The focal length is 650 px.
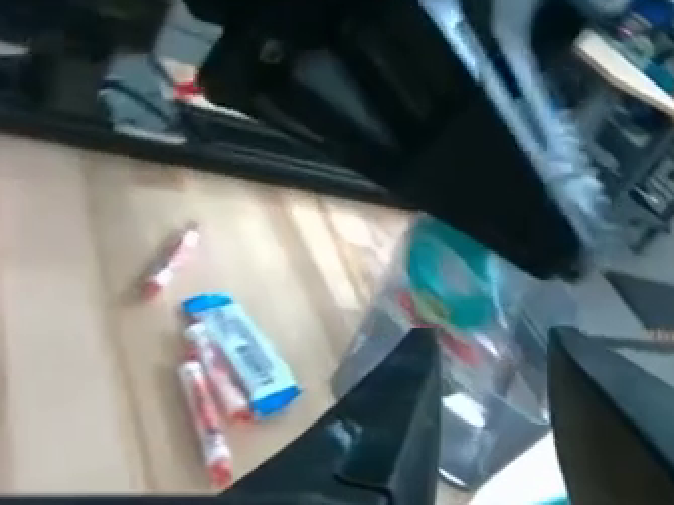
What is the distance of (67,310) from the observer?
0.389 m

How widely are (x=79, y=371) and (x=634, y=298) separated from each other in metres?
3.089

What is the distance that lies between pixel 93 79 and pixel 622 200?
3329 millimetres

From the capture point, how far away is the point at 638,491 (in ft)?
0.224

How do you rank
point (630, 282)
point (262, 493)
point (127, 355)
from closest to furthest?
1. point (262, 493)
2. point (127, 355)
3. point (630, 282)

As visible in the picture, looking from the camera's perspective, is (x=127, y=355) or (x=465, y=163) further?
(x=127, y=355)

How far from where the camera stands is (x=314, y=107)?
140 millimetres

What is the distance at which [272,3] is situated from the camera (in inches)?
5.14

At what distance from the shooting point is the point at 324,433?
0.071 metres

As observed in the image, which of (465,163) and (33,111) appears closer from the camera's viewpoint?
(465,163)

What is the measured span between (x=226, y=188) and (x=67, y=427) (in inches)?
10.33

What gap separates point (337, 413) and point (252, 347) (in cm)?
34.5

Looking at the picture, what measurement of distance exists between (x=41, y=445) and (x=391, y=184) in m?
0.257

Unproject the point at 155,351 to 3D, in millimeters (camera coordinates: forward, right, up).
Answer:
(395, -101, -56)

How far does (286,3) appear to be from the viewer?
0.423 ft

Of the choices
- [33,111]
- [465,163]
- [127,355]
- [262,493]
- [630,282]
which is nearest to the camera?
[262,493]

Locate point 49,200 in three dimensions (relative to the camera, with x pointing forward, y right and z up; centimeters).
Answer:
(45.1, -18.0, 3.3)

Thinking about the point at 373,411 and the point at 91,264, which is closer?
the point at 373,411

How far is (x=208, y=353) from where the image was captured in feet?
1.305

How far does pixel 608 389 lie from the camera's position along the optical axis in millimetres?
78

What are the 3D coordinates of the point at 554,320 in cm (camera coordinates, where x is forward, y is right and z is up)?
(51.8, 17.9, -5.6)

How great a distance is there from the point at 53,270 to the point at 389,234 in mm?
306

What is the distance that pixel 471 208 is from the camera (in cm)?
13.2
